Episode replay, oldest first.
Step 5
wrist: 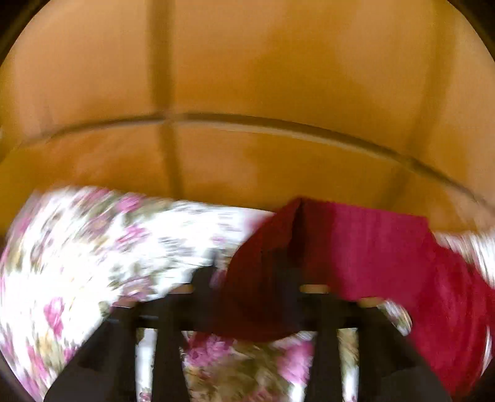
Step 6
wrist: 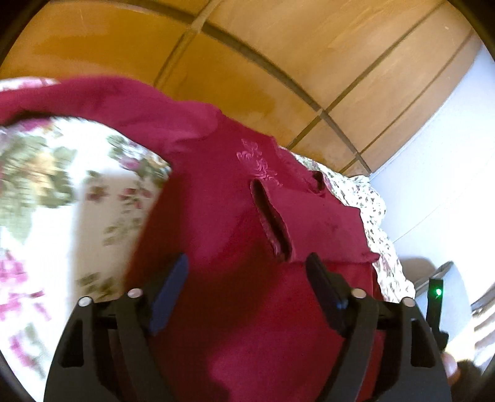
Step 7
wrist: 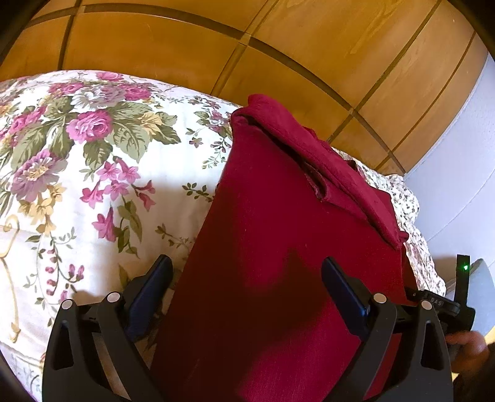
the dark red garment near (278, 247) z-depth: 14 cm.
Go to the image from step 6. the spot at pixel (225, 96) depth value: 32 cm.
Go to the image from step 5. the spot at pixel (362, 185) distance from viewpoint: 28 cm.
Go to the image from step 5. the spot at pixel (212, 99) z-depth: 22 cm.
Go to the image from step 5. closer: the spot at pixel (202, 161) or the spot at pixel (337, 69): The spot at pixel (337, 69).
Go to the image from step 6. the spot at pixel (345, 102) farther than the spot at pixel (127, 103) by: 28 cm.
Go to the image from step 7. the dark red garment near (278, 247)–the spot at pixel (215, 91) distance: 37 cm.
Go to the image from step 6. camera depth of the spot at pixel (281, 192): 22 cm.
